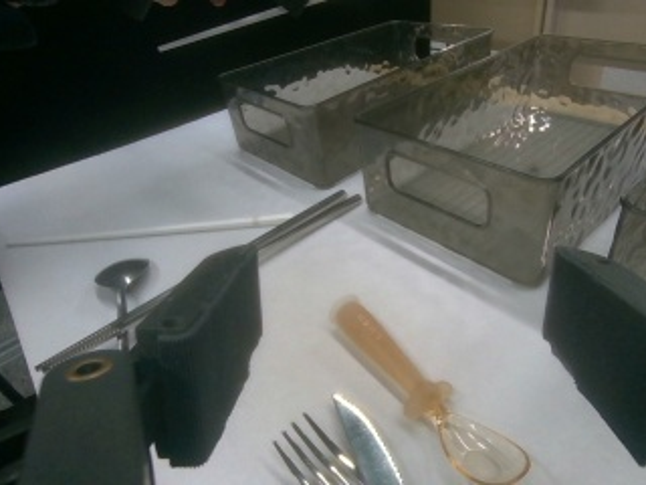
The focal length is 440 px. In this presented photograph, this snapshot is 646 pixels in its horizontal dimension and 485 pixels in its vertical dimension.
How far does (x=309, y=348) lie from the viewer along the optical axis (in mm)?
250

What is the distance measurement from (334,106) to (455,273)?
169mm

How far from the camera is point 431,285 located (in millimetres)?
273

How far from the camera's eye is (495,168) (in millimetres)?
228

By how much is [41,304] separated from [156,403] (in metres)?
0.305

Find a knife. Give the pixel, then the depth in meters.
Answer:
(370, 445), 0.194 meters

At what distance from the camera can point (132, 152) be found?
516 mm

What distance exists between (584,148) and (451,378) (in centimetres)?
28.0

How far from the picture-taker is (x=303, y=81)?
50.7cm

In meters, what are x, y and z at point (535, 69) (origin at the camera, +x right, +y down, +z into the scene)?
(0.219, -0.177, 0.430)

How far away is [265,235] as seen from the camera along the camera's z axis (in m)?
0.340

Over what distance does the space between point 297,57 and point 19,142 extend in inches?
39.52

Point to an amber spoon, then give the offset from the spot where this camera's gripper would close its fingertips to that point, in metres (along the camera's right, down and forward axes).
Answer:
[410,389], offset (0.024, 0.064, 0.098)

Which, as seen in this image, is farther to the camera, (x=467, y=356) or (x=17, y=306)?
(x=17, y=306)

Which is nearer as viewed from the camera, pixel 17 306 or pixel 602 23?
pixel 17 306

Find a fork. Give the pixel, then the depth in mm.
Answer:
(313, 455), 200 mm

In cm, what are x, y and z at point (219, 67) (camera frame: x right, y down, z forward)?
(-30.1, -51.3, 131.9)

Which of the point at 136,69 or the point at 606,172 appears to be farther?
the point at 136,69

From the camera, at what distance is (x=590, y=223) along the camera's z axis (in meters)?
0.270

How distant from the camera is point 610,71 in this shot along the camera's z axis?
388 mm
